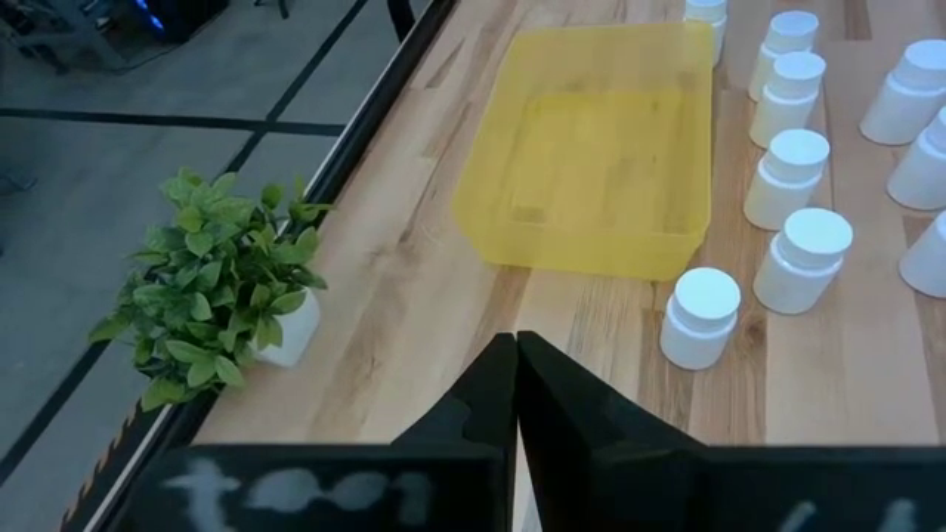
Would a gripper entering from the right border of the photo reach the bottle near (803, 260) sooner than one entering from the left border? yes
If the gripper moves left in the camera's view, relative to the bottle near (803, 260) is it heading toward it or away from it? away from it
